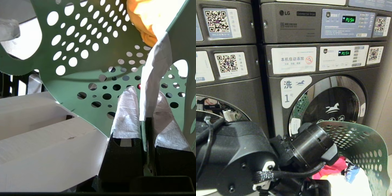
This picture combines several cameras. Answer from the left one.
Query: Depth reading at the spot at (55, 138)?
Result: The depth is 26.8 centimetres.
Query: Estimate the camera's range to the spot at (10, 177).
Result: 22.8 centimetres from the camera.
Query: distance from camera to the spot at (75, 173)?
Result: About 30.4 centimetres.
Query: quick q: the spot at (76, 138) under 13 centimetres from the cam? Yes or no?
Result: no
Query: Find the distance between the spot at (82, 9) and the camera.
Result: Approximately 23.1 centimetres.
